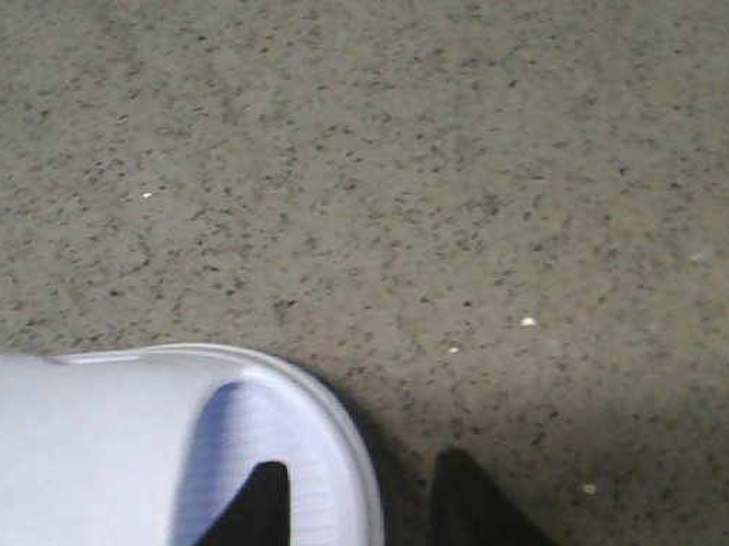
Gripper pointing at the slipper located at (63,478) with under 4 centimeters of offset from its axis?
A: No
B: Yes
A: No
Range to the slipper located at (63,478)?
A: 3 centimeters
B: 6 centimeters
C: 10 centimeters
D: 18 centimeters
D: 18 centimeters
